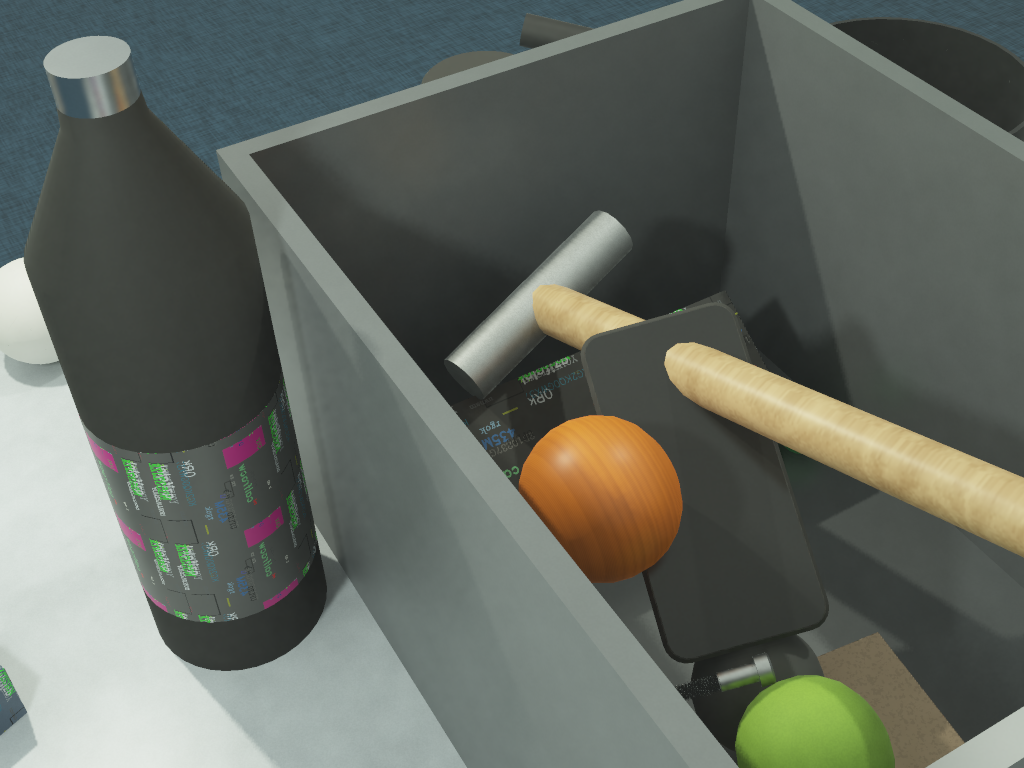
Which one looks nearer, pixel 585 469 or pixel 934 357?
pixel 585 469

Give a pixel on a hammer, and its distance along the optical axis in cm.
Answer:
(742, 393), 52.4 cm

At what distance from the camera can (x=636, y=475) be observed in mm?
486

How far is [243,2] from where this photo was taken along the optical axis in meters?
2.548

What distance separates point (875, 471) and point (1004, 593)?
22.2cm

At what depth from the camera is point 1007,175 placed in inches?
21.99

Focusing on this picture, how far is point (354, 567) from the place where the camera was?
2.133 ft

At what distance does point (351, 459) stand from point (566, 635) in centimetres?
19.6

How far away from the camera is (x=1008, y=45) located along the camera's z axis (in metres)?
2.333

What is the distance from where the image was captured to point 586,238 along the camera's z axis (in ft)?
2.094

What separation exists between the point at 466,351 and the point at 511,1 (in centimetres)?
203.4

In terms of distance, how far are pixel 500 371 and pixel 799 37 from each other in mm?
226

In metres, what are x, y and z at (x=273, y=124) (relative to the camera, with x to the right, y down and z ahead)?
(-0.410, -0.446, 2.216)

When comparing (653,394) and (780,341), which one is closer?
(653,394)

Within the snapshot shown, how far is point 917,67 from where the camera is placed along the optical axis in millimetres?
914

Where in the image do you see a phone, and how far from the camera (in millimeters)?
(728,493), 543 millimeters

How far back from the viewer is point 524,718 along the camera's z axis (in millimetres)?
474

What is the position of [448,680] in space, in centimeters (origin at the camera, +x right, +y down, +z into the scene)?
(-2.8, 12.9, 55.9)

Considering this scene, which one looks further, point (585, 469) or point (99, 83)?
point (585, 469)
